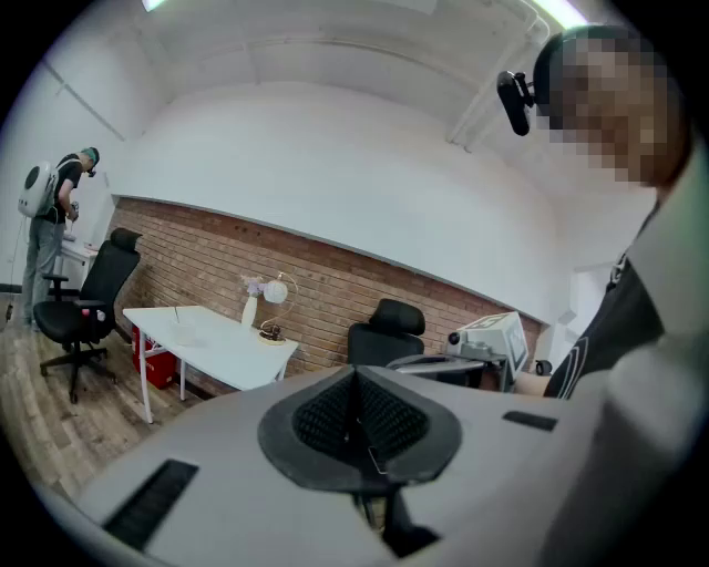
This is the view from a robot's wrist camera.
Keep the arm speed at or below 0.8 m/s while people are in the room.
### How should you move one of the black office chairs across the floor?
Roll it gently on its wheels

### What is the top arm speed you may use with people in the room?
The top arm speed is 0.8 m/s.

### Estimate depth: the surface at column 417, row 245.
41.9 inches

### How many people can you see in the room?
Two

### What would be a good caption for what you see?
Two people wearing head-mounted gear work in a white room with a brick lower wall, office chairs and a white table.

### Work out how far the table located at column 212, row 343 is from the camera's viewpoint.
23.8 inches

